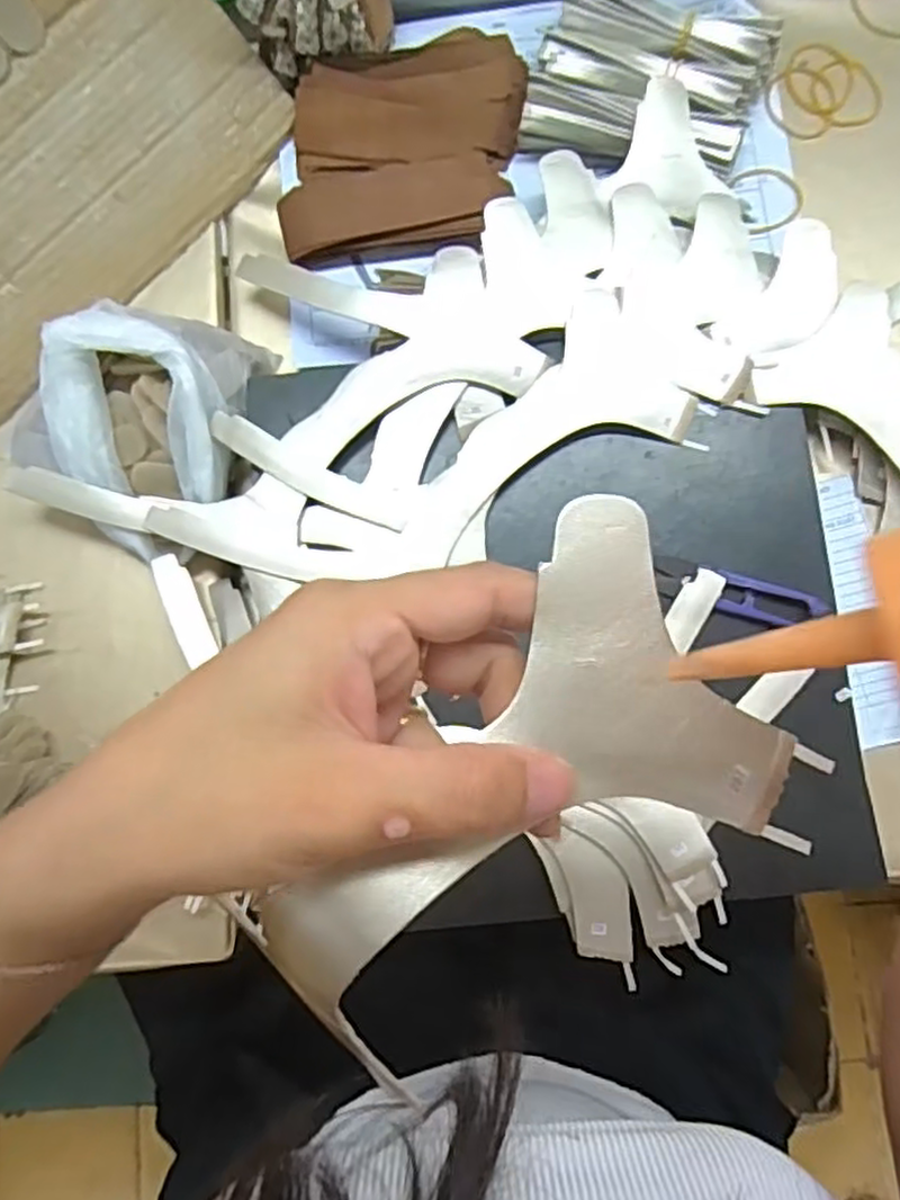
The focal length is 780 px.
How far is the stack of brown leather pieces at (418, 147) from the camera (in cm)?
45.6
